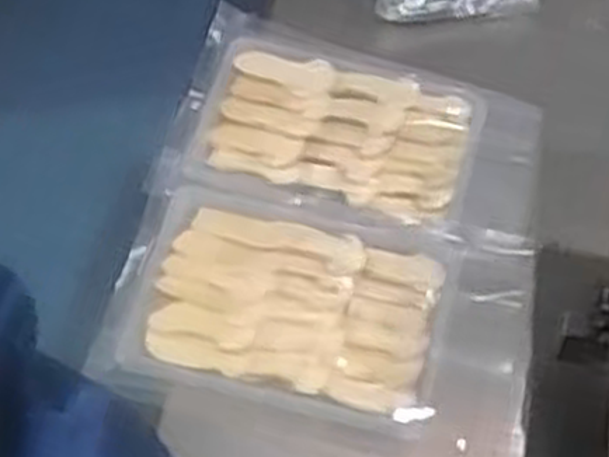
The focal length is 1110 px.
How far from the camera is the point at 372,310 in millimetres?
754

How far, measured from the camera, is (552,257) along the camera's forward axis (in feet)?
2.690

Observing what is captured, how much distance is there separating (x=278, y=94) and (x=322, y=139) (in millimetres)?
53

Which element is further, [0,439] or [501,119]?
[501,119]

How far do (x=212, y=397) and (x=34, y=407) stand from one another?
0.335m

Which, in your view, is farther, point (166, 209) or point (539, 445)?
point (539, 445)

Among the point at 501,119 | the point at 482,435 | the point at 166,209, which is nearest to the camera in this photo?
the point at 482,435

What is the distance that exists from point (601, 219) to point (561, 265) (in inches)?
2.39

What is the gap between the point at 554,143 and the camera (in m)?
0.896

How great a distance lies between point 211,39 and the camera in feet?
2.959

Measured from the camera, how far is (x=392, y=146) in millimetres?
841

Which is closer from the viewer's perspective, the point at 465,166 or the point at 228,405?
the point at 228,405

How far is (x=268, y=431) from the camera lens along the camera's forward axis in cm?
72.2

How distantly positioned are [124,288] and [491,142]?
0.306 meters

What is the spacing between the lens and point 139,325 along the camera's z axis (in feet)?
2.453

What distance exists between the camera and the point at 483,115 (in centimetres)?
85.9

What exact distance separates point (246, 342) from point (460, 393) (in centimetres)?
14.3

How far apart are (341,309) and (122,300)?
5.89 inches

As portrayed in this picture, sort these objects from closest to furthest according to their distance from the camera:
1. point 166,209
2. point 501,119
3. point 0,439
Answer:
1. point 0,439
2. point 166,209
3. point 501,119

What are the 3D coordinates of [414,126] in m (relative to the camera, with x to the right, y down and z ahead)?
(0.084, -0.078, 0.850)

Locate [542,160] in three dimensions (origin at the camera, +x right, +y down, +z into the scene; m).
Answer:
(0.182, -0.052, 0.856)

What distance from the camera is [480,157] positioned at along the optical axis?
33.05 inches

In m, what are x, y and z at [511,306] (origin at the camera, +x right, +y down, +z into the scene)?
(0.143, 0.053, 0.778)
